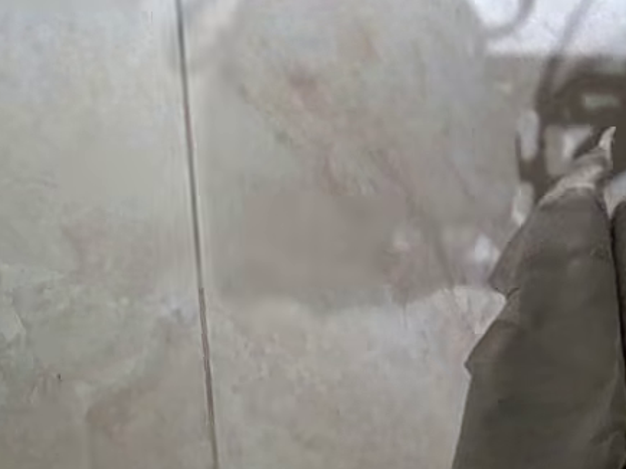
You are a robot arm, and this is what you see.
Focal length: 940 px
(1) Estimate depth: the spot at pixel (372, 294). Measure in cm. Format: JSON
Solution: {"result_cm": 71}
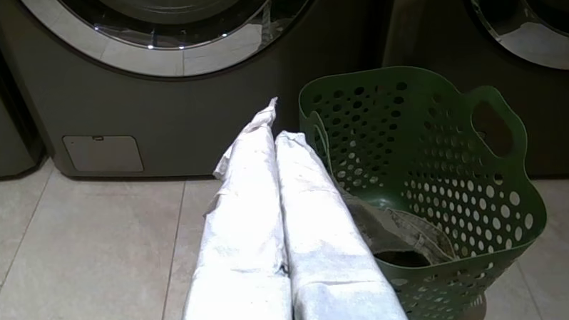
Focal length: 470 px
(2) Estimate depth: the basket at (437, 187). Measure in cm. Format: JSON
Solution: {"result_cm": 88}
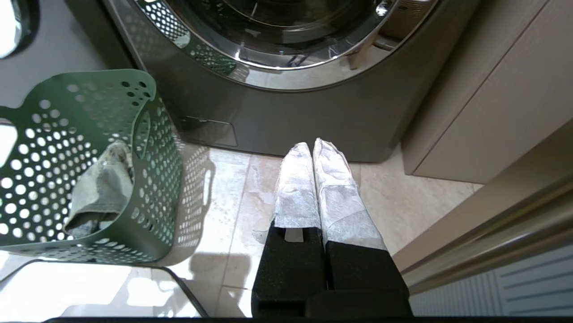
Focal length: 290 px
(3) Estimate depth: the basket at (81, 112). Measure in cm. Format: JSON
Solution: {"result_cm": 71}
